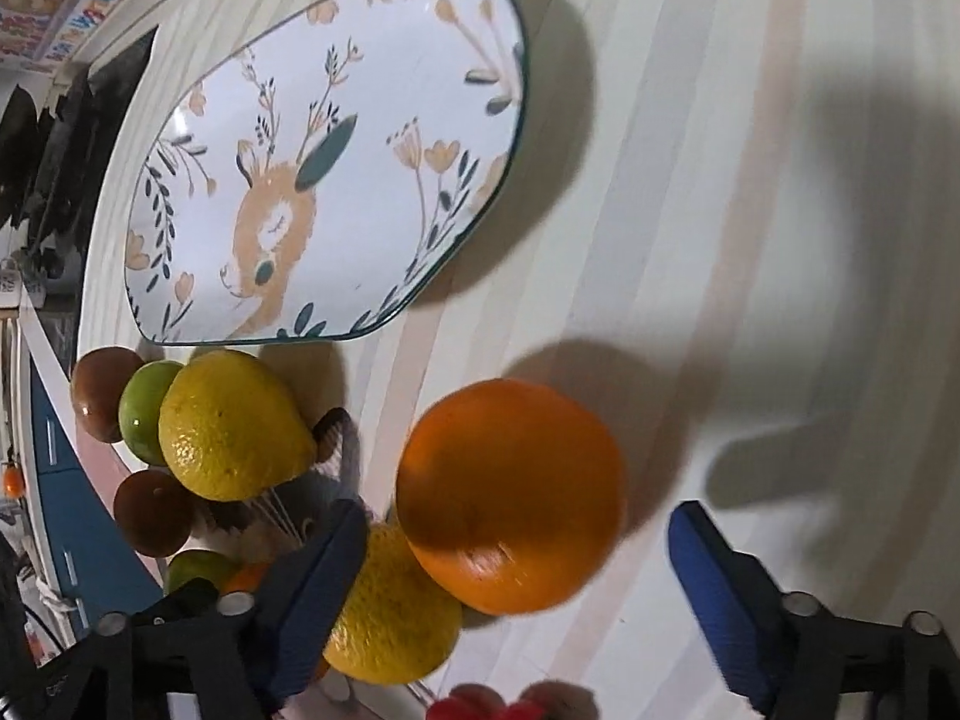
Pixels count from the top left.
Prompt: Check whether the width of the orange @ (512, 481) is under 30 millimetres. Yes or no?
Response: no

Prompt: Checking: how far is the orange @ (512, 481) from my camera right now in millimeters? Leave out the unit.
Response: 107

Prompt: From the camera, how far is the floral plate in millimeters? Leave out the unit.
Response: 181

